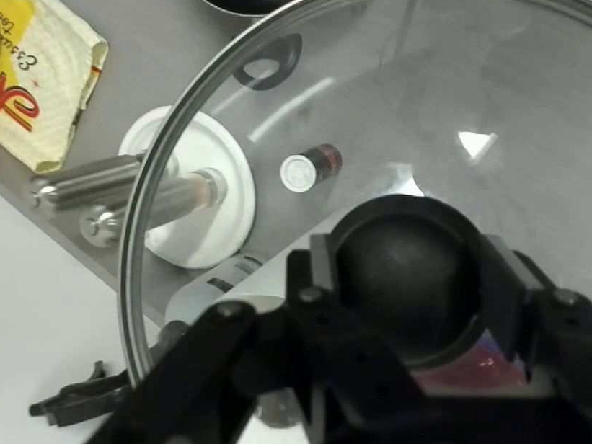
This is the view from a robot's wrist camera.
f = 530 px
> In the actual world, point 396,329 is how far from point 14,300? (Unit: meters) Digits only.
0.694
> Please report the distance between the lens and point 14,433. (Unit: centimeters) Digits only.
62.5
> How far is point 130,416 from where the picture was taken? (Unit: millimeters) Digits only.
89
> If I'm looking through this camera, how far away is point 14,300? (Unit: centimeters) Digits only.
71.6
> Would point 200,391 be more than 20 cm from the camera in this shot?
no
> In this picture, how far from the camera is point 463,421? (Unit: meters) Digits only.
0.090
